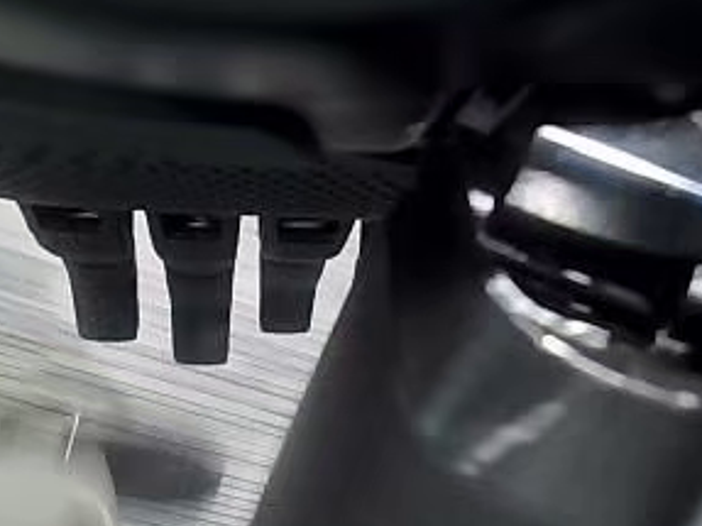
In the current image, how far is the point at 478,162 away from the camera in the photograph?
0.074m

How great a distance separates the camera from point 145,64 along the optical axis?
0.203 ft

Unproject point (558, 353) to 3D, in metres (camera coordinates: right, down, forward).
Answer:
(0.019, 0.008, 0.068)

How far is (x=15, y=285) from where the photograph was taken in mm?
561

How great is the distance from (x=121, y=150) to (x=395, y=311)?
0.033 m

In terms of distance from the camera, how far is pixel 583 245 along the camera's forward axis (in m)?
0.073

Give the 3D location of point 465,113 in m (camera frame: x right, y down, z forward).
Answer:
(0.010, -0.014, 0.072)

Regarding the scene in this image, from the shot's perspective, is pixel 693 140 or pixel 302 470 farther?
pixel 302 470

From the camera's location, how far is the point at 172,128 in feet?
0.228

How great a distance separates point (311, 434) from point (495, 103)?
4.5 cm

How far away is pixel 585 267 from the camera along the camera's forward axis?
0.074 metres

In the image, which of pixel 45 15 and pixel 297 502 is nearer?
pixel 45 15

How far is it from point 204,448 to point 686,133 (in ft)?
1.846

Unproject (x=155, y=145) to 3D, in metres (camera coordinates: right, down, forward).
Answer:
(-0.019, -0.011, 0.072)

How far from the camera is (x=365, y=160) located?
76mm

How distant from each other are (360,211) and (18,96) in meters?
0.040

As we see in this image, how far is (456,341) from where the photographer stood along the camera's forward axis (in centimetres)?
7.2

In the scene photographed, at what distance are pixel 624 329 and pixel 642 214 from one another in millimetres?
11

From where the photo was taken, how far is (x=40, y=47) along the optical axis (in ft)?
0.197
